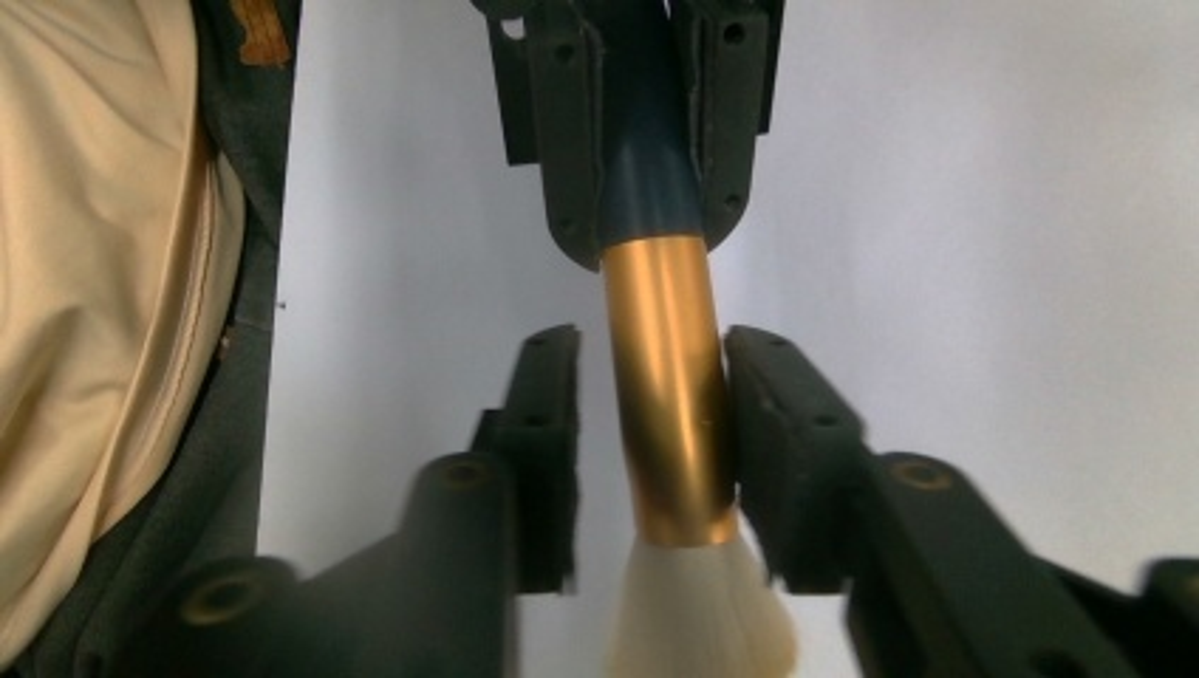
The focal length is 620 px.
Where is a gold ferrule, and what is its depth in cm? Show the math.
Pixel: (654, 266)
Opposite edges: (653, 238), (688, 544)
Span in the image = √((688 − 653)² + (544 − 238)²) = 308 px
Real span ≈ 4.6 cm
Distance from the camera = focal length × real span / span in the image = 620 × 4.6 / 308 = 9.3 cm
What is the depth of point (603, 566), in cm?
16.7
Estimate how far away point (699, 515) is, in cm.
8.0
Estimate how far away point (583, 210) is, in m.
0.10
